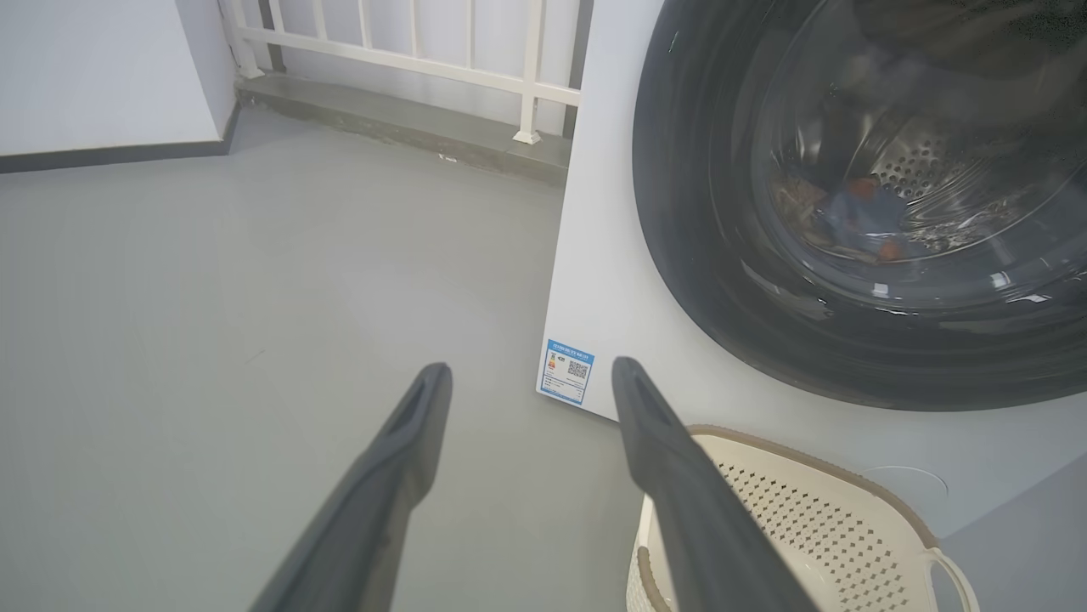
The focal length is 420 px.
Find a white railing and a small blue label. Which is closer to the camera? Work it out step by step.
White railing: at (526, 86), depth: about 112.1 cm
Small blue label: at (567, 362), depth: about 56.6 cm
Comparison: 56.6 < 112.1
Closer: small blue label
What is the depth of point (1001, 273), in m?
0.340
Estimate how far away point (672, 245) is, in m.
0.376
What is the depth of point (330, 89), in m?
1.378
